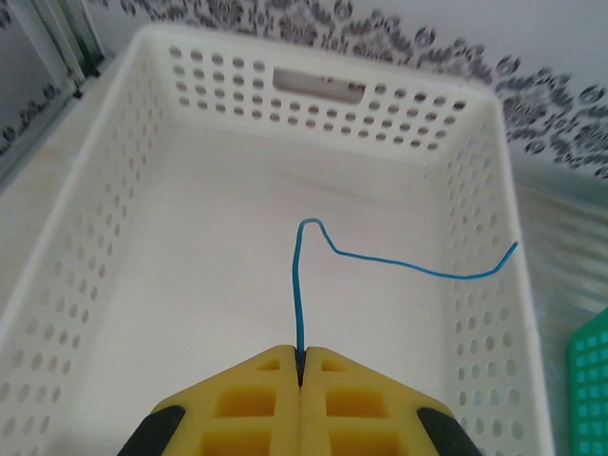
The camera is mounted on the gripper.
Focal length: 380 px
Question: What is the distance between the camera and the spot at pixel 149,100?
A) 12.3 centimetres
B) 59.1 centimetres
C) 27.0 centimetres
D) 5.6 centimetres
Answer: C)

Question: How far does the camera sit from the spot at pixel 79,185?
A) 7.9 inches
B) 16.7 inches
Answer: A)

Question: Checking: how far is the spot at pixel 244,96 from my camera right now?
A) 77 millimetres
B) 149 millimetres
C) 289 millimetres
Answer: C)

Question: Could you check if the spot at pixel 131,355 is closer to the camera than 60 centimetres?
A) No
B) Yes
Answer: B)

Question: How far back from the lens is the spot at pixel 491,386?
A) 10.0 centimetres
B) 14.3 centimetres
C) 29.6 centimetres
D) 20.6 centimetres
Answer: D)

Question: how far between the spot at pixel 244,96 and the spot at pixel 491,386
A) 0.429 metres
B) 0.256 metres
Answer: B)

